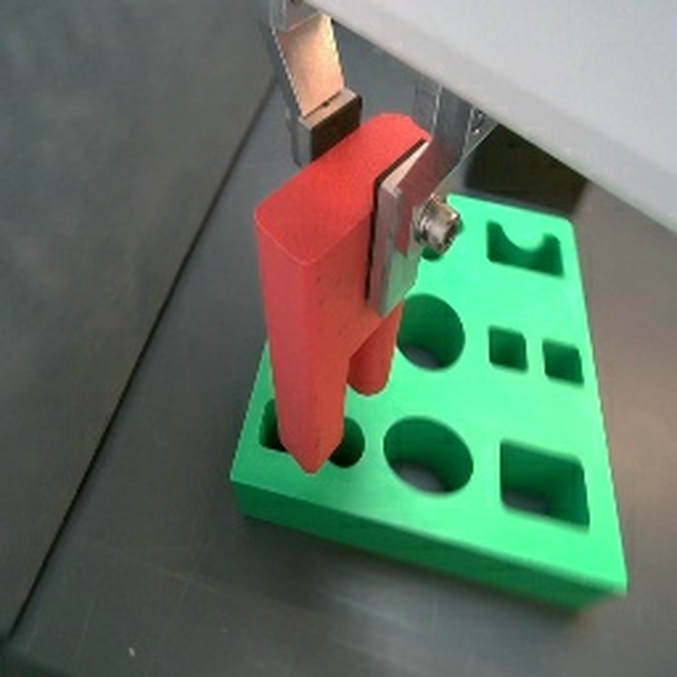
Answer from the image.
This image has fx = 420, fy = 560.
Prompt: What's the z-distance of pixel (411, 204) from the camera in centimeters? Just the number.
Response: 11.1

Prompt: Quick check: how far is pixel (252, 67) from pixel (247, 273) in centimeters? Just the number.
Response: 23.6

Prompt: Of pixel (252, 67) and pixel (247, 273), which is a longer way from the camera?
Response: pixel (252, 67)

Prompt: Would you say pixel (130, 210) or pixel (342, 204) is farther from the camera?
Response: pixel (130, 210)

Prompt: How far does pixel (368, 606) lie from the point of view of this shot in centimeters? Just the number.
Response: 26.3

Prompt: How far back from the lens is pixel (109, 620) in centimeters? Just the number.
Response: 25.6

